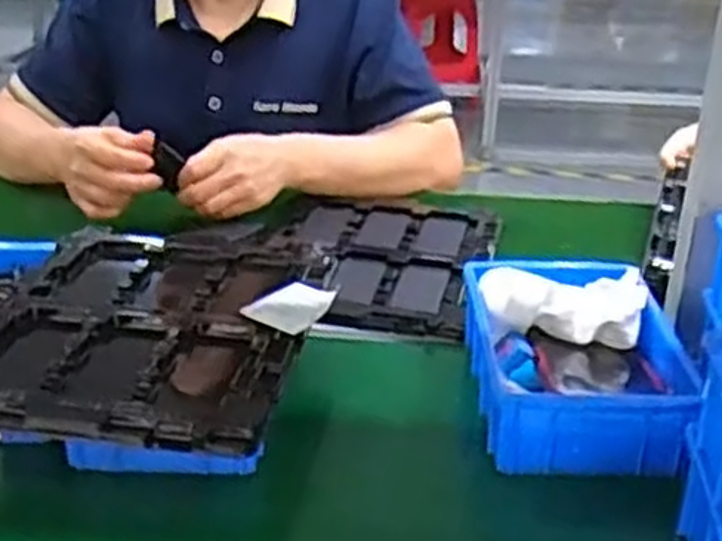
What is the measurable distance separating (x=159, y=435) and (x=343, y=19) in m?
0.713

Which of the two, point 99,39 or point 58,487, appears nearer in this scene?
point 58,487

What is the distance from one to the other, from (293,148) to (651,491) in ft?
1.721

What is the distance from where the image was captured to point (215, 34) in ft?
3.836

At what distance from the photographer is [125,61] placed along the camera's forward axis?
1.211 metres

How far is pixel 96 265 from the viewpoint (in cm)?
77.4

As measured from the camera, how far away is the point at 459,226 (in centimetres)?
103.7

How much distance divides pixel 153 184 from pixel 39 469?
37.2 cm

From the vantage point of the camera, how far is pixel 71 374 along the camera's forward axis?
2.101ft

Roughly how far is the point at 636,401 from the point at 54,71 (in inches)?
33.89

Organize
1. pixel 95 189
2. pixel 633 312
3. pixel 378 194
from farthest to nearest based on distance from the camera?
pixel 378 194 > pixel 95 189 > pixel 633 312

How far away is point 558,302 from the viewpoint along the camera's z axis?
29.15 inches

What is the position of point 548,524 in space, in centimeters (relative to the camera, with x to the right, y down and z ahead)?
(11.9, 16.1, 64.4)

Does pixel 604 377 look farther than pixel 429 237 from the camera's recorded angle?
No

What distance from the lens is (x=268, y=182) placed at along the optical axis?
3.316 ft

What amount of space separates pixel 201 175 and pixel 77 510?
40.0cm

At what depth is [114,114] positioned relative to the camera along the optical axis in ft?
4.031

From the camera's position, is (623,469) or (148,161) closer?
(623,469)

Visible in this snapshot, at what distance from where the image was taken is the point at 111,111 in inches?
48.15

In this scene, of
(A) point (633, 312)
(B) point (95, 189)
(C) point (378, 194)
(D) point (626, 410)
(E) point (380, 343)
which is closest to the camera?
(D) point (626, 410)

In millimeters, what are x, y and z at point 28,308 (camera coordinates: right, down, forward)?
(-238, 27, 712)

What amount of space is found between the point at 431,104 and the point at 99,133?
0.392m

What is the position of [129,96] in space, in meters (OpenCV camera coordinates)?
(-0.282, -0.212, 1.215)
